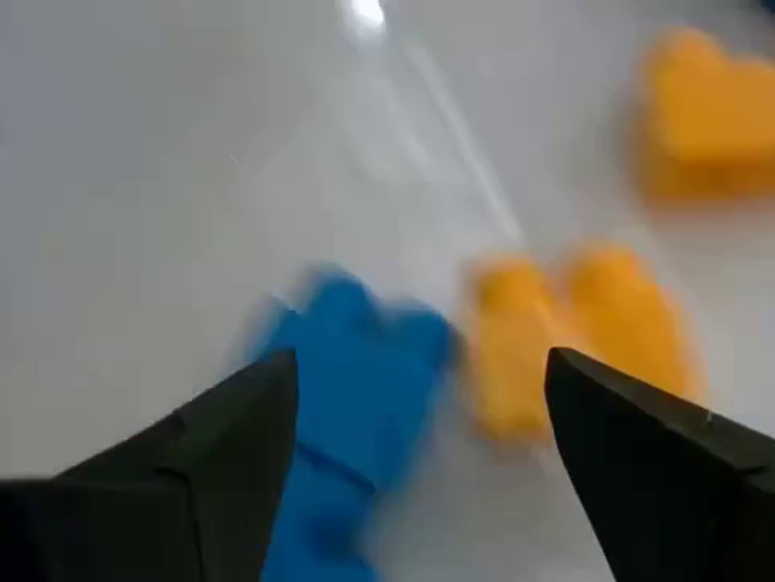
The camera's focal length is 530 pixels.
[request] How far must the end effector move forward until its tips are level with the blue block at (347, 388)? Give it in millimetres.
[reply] 50 millimetres forward.
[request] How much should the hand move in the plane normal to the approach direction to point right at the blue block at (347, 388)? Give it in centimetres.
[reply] Move 1.8 centimetres left and 3.4 centimetres down.
